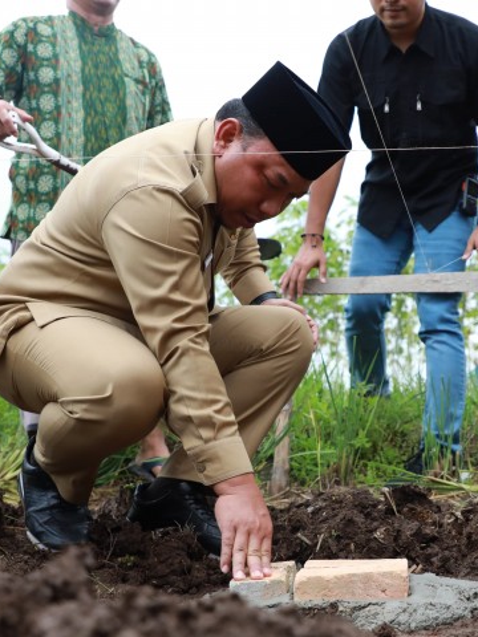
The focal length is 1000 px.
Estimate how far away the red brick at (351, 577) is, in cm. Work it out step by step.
Opposite edges: (293, 581), (409, 579)
Real size: about 26.6 cm
Size in the image = sqrt((409 - 293)^2 + (581 - 579)^2) = 116 px
Distance = focal length * real size / size in the image = 1000 * 26.6 / 116 = 229.3 cm
